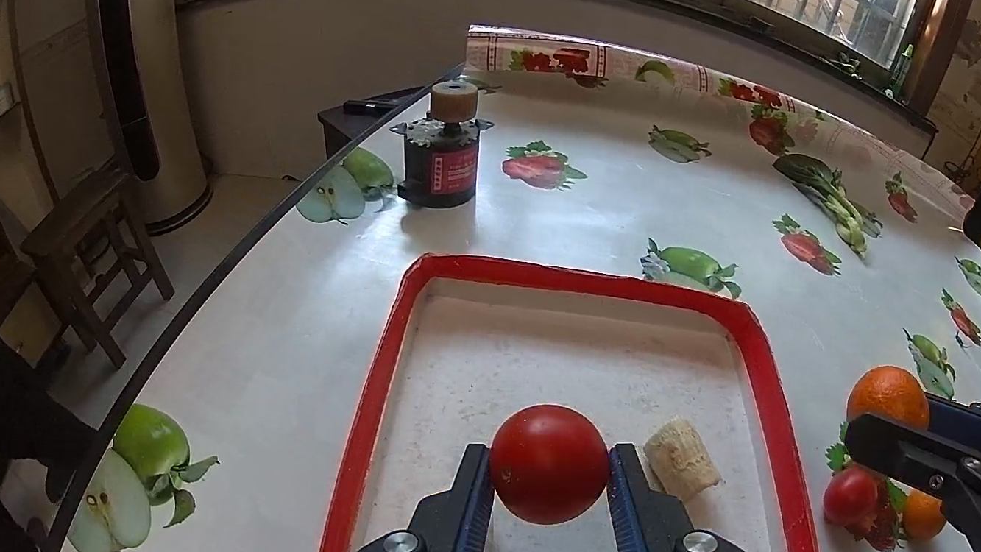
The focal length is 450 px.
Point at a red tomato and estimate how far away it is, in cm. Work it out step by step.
Position in the image: (548, 456)
Opposite edges: (549, 404), (549, 523)
Size in pixels = 523 - 404 = 119 px
True size ~ 3.1 cm
Depth = focal length * true size / size in pixels = 450 * 3.1 / 119 = 11.7 cm
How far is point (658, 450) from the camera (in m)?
0.199
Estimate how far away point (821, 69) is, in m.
0.978
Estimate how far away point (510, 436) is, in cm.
11.2
